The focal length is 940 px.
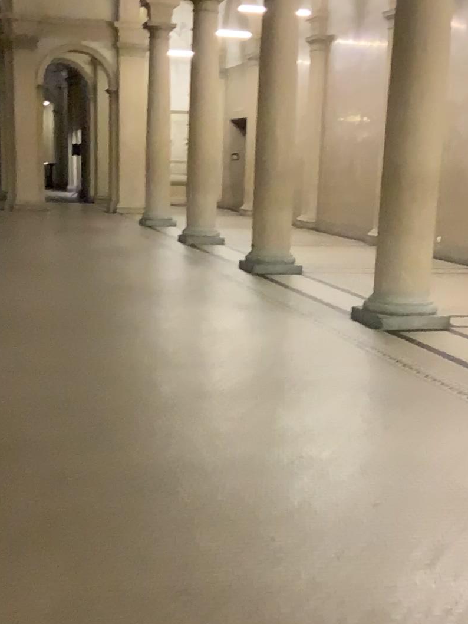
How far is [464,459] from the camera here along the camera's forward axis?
4.86 metres

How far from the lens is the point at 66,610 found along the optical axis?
3100 millimetres

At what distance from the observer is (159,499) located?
13.7ft

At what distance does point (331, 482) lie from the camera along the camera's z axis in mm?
4472

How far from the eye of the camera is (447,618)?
10.2 feet

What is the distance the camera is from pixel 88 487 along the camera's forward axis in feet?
14.1

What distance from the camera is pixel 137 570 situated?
3.43 m

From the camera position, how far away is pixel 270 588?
10.9 ft
